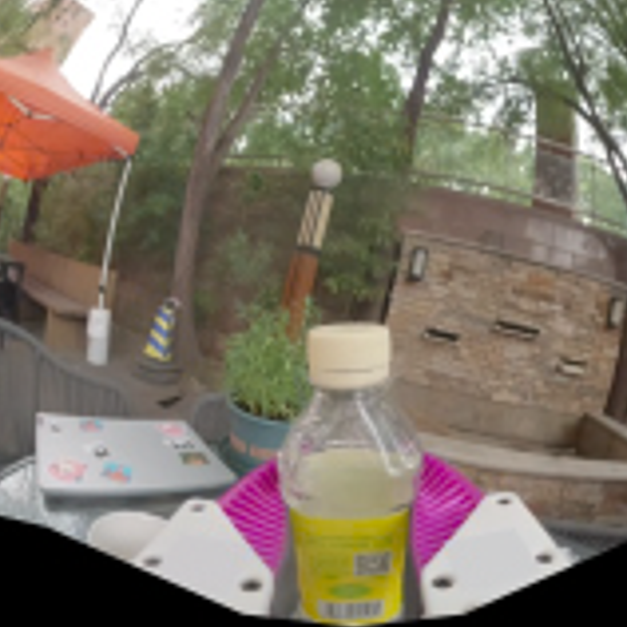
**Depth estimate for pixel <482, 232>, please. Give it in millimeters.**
2939 mm

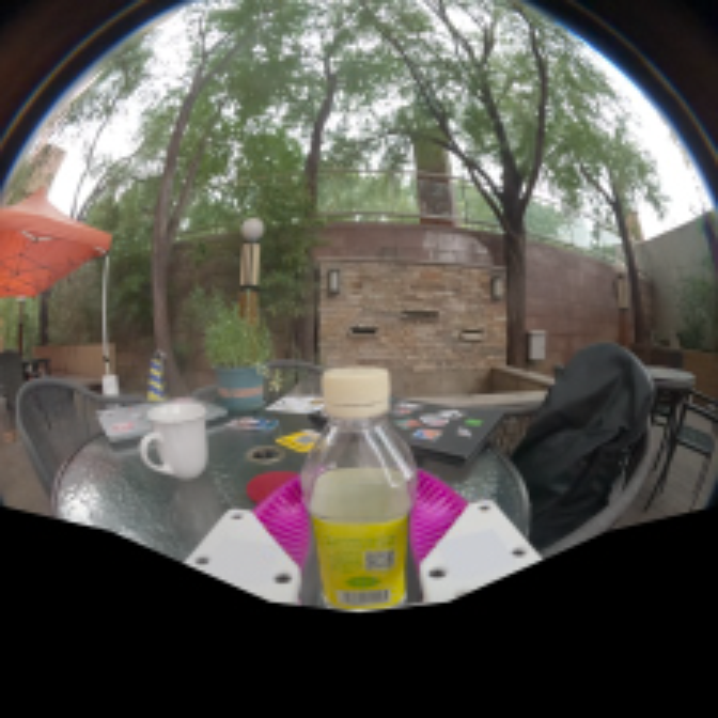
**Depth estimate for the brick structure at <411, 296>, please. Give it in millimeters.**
3457 mm

